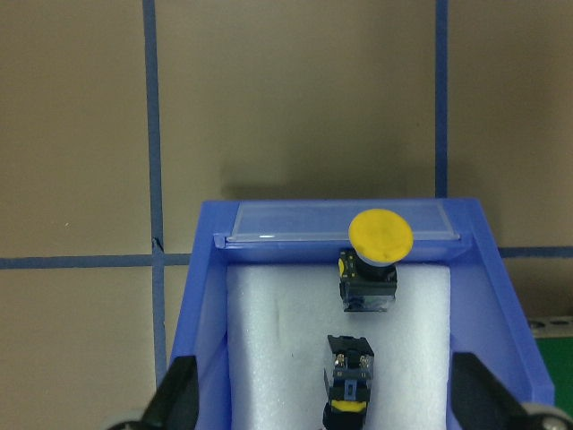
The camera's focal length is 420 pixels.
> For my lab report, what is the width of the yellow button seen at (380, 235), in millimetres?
38 millimetres
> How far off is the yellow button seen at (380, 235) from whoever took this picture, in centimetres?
24.9 centimetres
